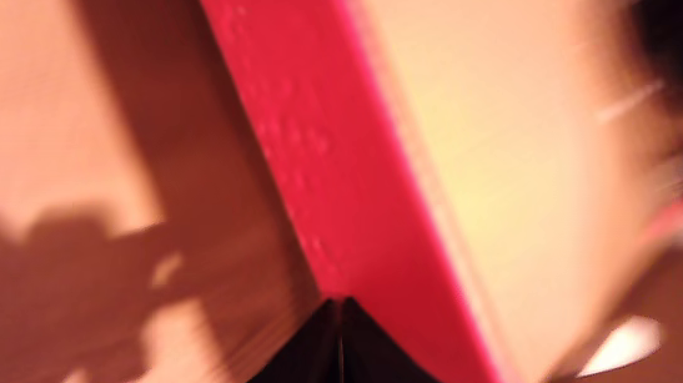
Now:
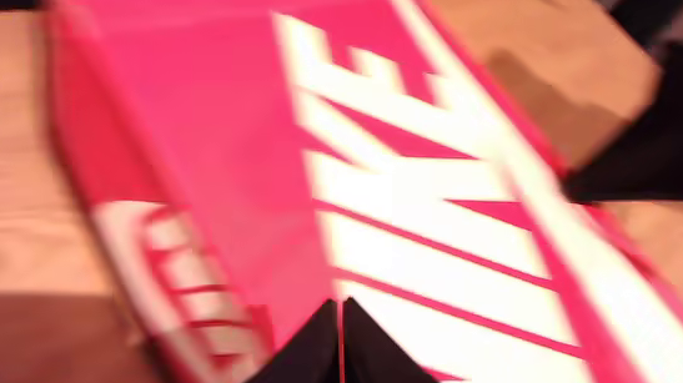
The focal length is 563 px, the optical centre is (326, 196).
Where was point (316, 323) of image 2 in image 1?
on the gripper
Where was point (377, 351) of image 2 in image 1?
on the gripper
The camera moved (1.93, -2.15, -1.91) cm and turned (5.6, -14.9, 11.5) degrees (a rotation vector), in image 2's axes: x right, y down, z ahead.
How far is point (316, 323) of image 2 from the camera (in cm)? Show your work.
Same point in image 1: it moves with the camera, so can't triangulate
Estimated depth ≈ 11.5 cm
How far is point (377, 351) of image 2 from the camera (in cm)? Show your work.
Same point in image 1: it moves with the camera, so can't triangulate
Estimated depth ≈ 10.2 cm
